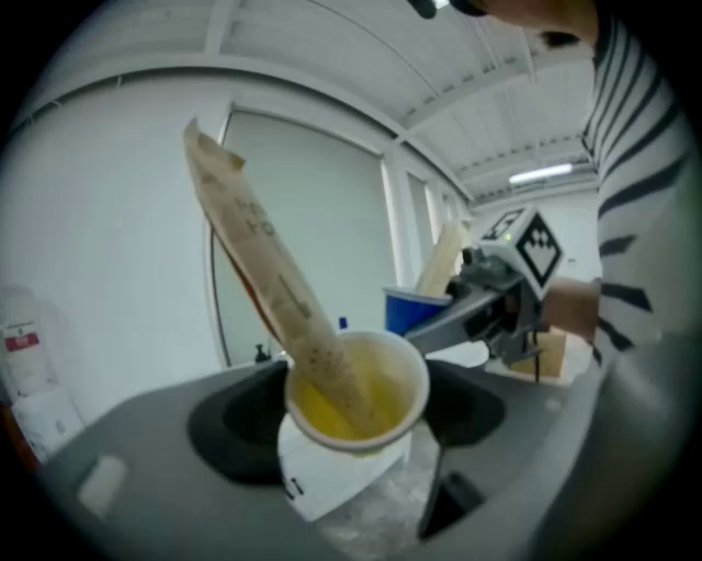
The distance between the lens and pixel 434,179 is 6.8 feet.
The distance between the lens and pixel 425,232 is 6.5 feet.
The distance between the lens and the yellow cup at 358,388 is 0.3 feet.
The distance between the lens and pixel 291,195 is 3.3 feet.
The distance between the lens and pixel 449,243 is 0.6 feet.
